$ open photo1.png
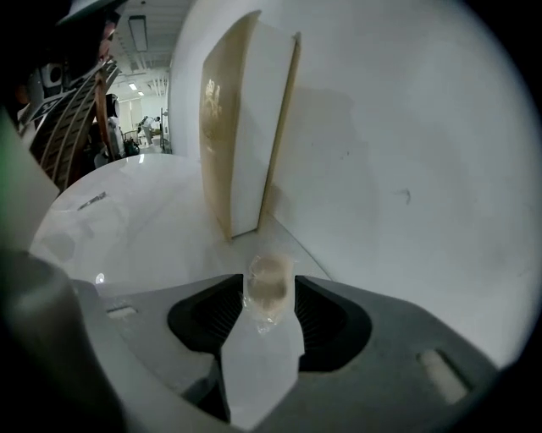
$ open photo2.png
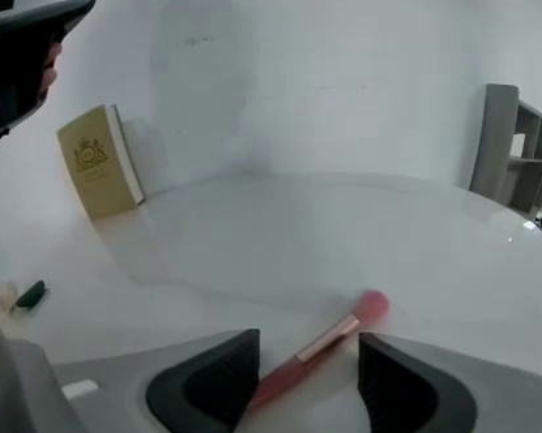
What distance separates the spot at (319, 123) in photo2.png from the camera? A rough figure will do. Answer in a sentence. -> It's 45 cm away.
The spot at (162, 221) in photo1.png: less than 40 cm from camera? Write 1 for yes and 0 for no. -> 1
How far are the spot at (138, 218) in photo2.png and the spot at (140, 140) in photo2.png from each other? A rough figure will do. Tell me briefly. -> ~19 cm
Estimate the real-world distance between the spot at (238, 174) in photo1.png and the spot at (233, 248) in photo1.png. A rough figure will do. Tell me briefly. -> Around 10 cm.
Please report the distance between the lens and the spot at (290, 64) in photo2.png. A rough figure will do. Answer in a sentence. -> It's 39 cm away.
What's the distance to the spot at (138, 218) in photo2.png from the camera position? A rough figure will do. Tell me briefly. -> 37 cm from the camera.
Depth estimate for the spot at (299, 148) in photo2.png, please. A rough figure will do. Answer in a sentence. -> It's 48 cm away.
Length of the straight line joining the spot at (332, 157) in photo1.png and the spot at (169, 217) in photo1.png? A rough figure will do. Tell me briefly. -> 24 cm or so.
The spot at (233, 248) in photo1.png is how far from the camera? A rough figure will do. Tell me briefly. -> Estimated at 16 cm.
